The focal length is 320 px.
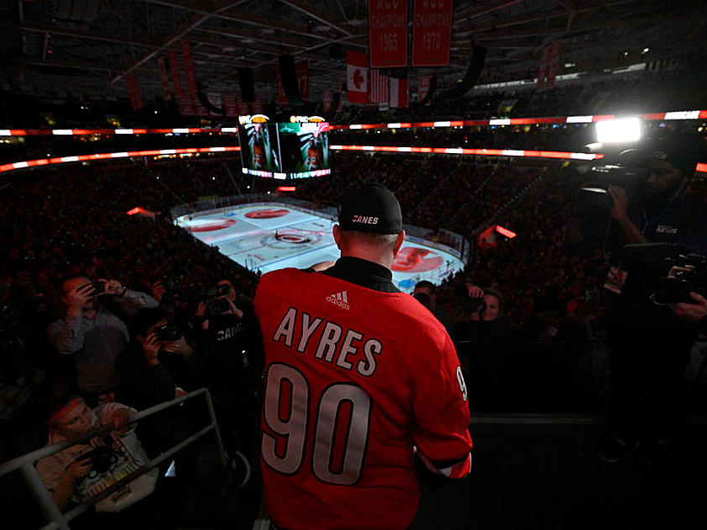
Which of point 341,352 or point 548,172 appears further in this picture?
point 548,172

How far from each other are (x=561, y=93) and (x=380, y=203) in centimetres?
3140

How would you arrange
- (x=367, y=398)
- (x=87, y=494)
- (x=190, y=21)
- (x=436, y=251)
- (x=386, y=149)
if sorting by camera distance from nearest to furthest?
(x=367, y=398)
(x=87, y=494)
(x=190, y=21)
(x=436, y=251)
(x=386, y=149)

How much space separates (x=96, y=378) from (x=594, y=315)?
28.2 feet

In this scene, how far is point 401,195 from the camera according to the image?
2718cm

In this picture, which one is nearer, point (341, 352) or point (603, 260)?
point (341, 352)

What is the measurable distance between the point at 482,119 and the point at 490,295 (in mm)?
23619

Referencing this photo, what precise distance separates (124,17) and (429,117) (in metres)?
22.7

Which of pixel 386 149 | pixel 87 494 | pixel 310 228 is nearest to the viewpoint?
pixel 87 494

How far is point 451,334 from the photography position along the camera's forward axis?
192 inches

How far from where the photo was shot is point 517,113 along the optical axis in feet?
85.2

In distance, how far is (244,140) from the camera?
73.2 feet

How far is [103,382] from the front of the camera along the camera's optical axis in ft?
11.6

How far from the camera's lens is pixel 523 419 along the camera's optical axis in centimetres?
334

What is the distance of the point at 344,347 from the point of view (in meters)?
1.33

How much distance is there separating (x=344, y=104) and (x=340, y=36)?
31.0 meters

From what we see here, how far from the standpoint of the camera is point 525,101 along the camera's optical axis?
2606 cm

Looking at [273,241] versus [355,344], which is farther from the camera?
[273,241]

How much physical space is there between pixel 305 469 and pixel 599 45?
2417 centimetres

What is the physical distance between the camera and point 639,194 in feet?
8.76

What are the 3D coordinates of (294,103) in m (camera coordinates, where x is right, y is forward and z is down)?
(-2.83, 15.50, -7.71)

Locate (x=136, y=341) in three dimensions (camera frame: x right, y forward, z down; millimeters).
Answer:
(-2020, 3044, 710)

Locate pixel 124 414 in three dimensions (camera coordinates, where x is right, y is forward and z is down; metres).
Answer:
(-1.65, 2.36, 1.08)
